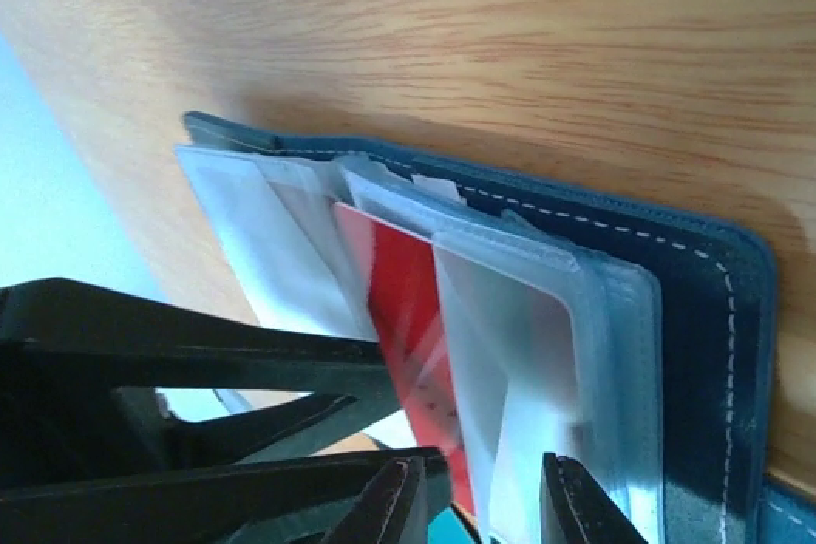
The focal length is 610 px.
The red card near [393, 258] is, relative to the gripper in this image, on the left.
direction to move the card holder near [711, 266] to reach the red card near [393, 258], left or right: left
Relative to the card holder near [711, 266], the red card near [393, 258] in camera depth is farther.
